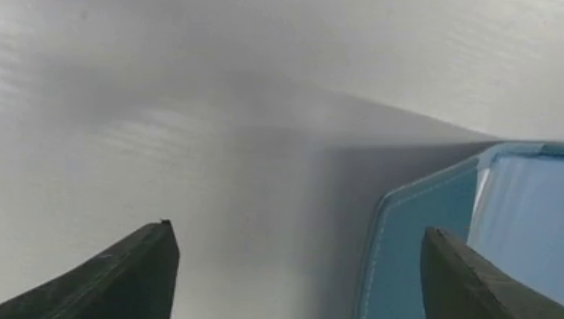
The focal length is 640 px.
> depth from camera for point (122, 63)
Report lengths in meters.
about 0.192 m
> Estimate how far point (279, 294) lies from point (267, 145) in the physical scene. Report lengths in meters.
about 0.064 m
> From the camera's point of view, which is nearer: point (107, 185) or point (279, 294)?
point (107, 185)
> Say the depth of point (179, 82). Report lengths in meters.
about 0.199 m
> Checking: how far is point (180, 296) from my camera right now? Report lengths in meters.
about 0.233 m
